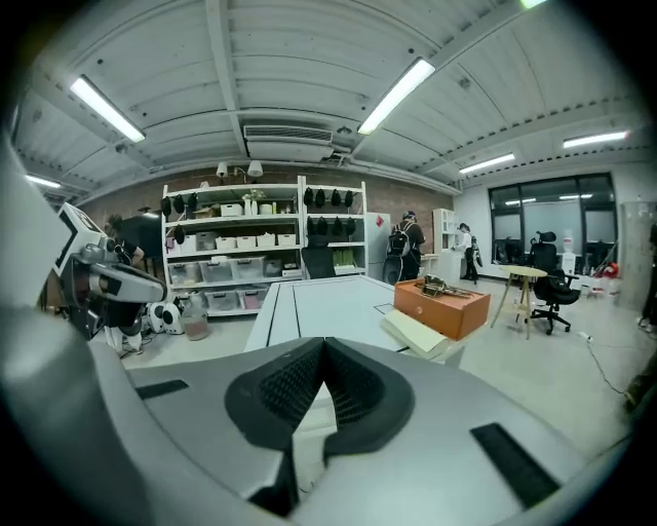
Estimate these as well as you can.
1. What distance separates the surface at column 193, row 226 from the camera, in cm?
The camera is 178.8 centimeters from the surface at column 193, row 226.
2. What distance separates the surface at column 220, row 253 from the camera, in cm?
The camera is 177.1 centimeters from the surface at column 220, row 253.
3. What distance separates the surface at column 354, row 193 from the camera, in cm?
The camera is 241.6 centimeters from the surface at column 354, row 193.
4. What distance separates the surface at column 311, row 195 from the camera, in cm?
The camera is 200.4 centimeters from the surface at column 311, row 195.
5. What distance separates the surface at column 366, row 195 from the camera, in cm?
The camera is 305.0 centimeters from the surface at column 366, row 195.
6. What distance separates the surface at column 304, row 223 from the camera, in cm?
The camera is 207.5 centimeters from the surface at column 304, row 223.
